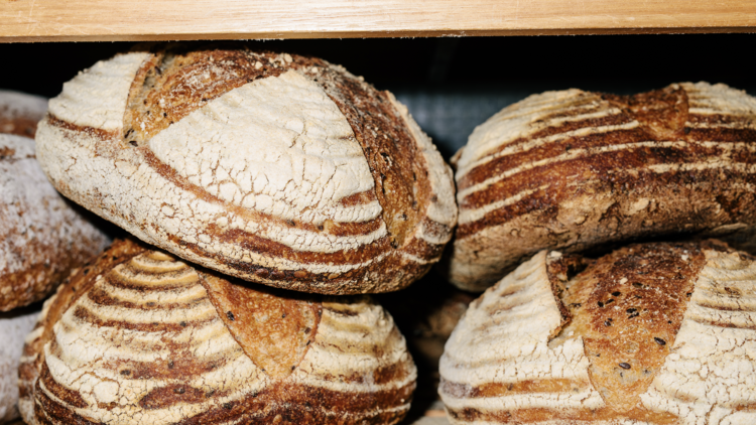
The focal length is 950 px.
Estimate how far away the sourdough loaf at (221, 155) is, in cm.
59.3
